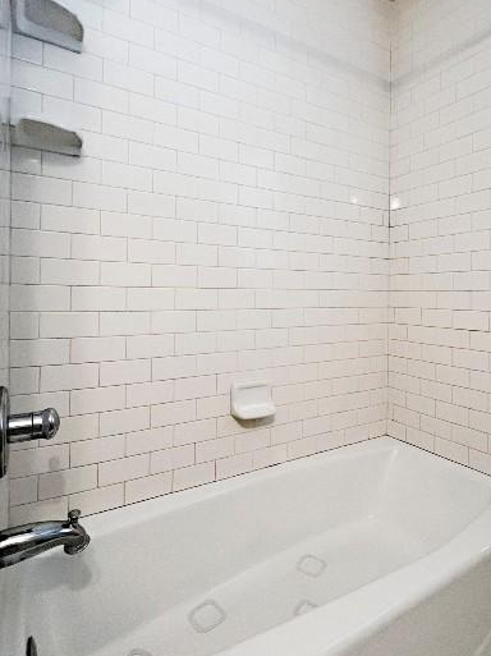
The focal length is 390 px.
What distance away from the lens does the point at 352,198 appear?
1.84 m

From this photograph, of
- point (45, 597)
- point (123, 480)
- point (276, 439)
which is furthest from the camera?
point (276, 439)

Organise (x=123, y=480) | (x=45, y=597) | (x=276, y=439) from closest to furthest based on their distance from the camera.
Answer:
(x=45, y=597)
(x=123, y=480)
(x=276, y=439)

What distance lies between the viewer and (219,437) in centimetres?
162

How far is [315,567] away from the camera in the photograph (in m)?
1.62

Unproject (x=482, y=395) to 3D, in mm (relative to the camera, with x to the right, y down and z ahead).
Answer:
(1007, 282, 1581)

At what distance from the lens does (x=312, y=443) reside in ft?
6.03

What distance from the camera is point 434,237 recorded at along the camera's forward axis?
1.74 m

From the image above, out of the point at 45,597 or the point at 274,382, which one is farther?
the point at 274,382

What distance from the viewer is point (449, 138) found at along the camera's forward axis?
163cm

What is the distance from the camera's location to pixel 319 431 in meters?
1.85

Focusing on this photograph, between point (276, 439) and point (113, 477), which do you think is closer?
point (113, 477)

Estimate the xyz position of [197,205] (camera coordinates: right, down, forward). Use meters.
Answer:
(-0.17, -0.48, 1.50)

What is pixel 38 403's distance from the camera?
132 cm

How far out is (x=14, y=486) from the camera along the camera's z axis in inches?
51.6

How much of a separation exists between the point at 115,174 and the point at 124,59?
405 mm

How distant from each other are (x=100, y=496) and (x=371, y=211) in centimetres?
168

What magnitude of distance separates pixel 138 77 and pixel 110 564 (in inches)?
63.6

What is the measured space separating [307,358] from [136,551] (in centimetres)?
95

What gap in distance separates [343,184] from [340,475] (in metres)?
1.36

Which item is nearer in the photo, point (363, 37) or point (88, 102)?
point (88, 102)

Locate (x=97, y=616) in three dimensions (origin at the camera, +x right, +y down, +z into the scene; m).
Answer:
(-0.43, 0.86, 1.31)

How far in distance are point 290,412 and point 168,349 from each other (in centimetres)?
63
